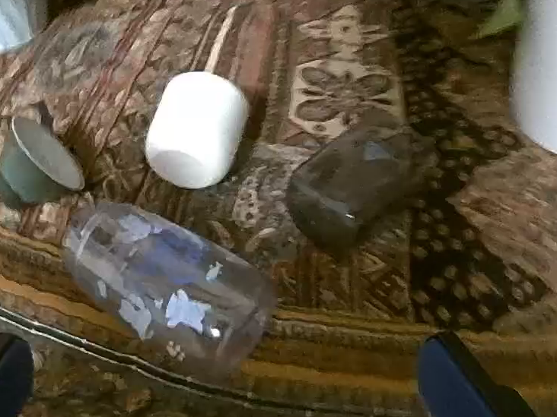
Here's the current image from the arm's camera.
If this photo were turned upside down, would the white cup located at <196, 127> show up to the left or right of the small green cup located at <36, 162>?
Left.

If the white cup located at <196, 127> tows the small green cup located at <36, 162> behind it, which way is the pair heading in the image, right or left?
Right.

